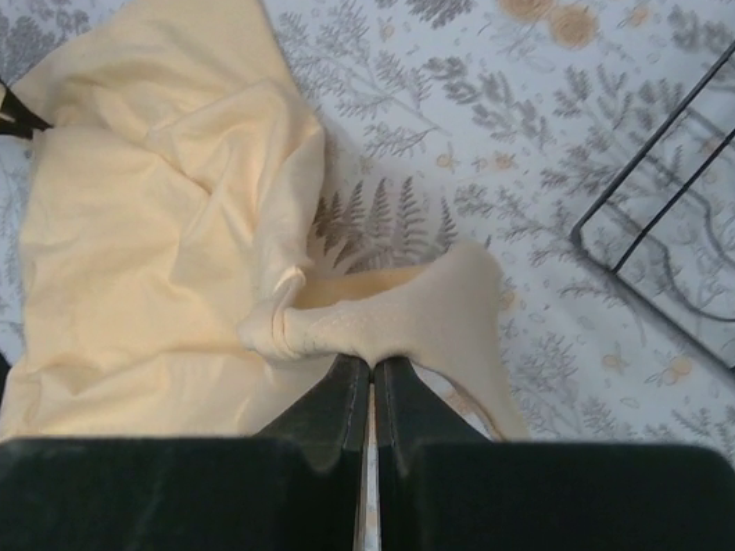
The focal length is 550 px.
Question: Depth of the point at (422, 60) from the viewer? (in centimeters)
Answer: 39.5

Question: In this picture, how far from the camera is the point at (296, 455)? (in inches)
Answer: 1.6

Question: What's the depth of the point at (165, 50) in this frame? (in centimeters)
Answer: 44.7

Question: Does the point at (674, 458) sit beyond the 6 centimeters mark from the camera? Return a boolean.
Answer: False

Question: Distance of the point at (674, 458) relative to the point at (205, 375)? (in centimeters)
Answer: 41.2

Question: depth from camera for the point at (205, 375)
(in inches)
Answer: 16.3

